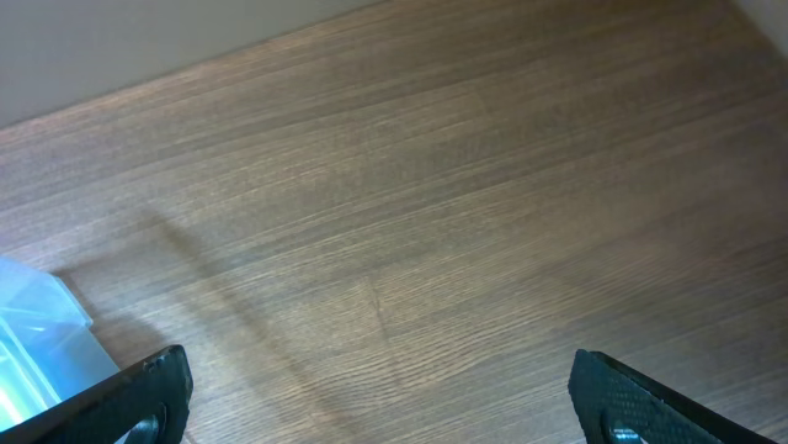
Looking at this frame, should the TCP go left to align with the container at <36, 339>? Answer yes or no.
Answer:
yes
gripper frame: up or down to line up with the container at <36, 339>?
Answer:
Move down.
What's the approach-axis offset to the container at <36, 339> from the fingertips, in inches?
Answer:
5.6 inches from the fingertips.
